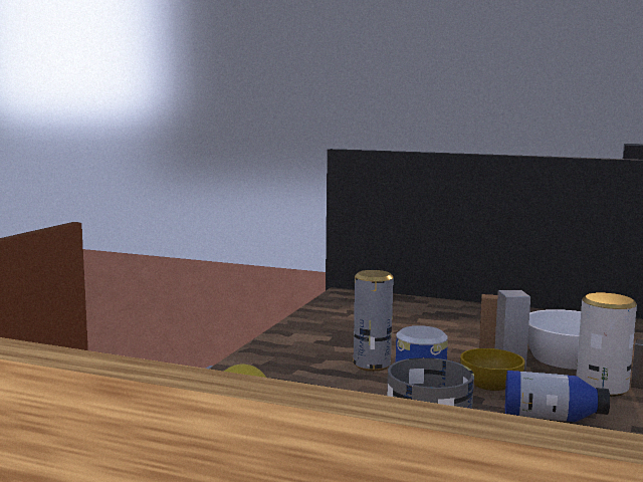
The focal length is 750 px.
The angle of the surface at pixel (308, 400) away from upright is 90°.
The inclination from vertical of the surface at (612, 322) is 0°.
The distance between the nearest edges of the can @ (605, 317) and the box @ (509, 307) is 7.0 cm.
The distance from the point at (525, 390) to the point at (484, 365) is 16.0 cm.
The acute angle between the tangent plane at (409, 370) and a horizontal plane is 90°.
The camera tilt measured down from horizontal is 11°.
